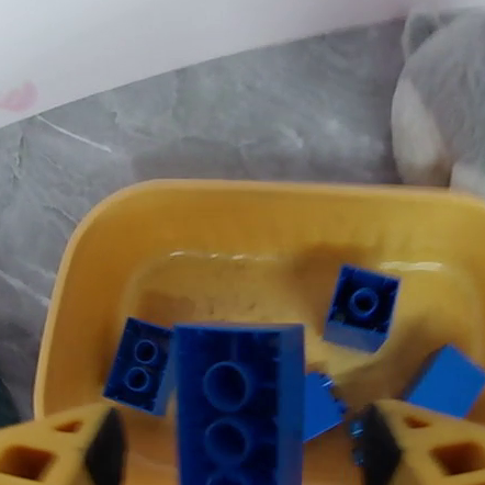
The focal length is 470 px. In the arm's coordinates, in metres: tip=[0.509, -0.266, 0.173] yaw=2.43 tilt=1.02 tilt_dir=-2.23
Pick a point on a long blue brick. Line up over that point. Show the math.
Long blue brick: at (238, 417)
Spot straight below the gripper: (257, 424)
Offset right in the image ≈ -0.005 m
Offset up in the image ≈ 0.001 m
Image right, in the arm's axes = (cos(yaw), sin(yaw)) = (cos(2.43), sin(2.43)) = (-0.757, 0.653)
Image up, in the arm's axes = (-sin(yaw), cos(yaw)) = (-0.653, -0.757)
Move = offset right * image right + offset up * image up = -0.005 * (-0.757, 0.653) + 0.001 * (-0.653, -0.757) = (0.003, -0.004) m
Target = tip + move = (0.509, -0.266) + (0.003, -0.004) = (0.512, -0.270) m
Length of the move = sqrt(0.003^2 + (-0.004)^2) = 0.005 m
Lined up before moving (within 0.02 m)? 0.005 < 0.02, so yes
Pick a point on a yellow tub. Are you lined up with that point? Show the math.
Yellow tub: at (291, 198)
Spot straight below the gripper: (257, 424)
Offset right in the image ≈ 0.013 m
Offset up in the image ≈ 0.113 m
Image right, in the arm's axes = (cos(yaw), sin(yaw)) = (cos(2.43), sin(2.43)) = (-0.757, 0.653)
Image up, in the arm's axes = (-sin(yaw), cos(yaw)) = (-0.653, -0.757)
Move = offset right * image right + offset up * image up = 0.013 * (-0.757, 0.653) + 0.113 * (-0.653, -0.757) = (-0.084, -0.077) m
Target = tip + move = (0.509, -0.266) + (-0.084, -0.077) = (0.425, -0.343) m
Length of the move = sqrt((-0.084)^2 + (-0.077)^2) = 0.114 m
Lined up (within 0.02 m)? 0.114 >= 0.02, so no
